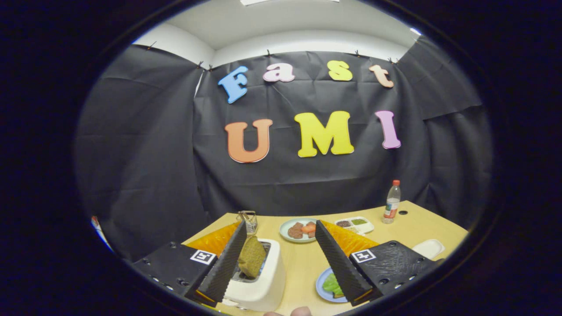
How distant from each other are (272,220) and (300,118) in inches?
28.33

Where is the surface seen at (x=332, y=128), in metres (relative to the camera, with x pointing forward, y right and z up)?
(0.841, 0.297, 0.232)

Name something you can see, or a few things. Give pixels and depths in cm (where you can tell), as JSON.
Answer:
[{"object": "wooden bench", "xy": [303, 259], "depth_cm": 35.5}, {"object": "bottle", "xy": [392, 202], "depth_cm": 45.2}, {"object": "brown toast slice", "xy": [251, 257], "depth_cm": 19.3}, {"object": "white toaster", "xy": [263, 285]}, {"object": "small blue plate", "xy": [321, 289]}]

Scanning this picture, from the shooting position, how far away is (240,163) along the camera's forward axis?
87.9 cm

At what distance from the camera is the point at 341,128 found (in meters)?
0.834

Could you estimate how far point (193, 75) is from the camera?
2.420 ft

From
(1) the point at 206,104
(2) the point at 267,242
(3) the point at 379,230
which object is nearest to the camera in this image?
(2) the point at 267,242

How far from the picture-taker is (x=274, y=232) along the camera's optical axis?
22.43 inches

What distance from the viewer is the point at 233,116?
2.919 ft

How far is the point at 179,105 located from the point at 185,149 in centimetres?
36.1

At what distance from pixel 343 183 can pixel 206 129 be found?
988 millimetres

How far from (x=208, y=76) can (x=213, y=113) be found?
458mm

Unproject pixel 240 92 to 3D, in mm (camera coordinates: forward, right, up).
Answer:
(880, -326, 567)

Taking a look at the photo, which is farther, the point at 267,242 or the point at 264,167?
the point at 264,167

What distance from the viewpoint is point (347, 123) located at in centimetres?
82.8

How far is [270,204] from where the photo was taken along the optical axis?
85.9 cm

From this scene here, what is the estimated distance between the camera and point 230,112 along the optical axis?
890mm

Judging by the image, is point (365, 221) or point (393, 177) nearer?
point (365, 221)
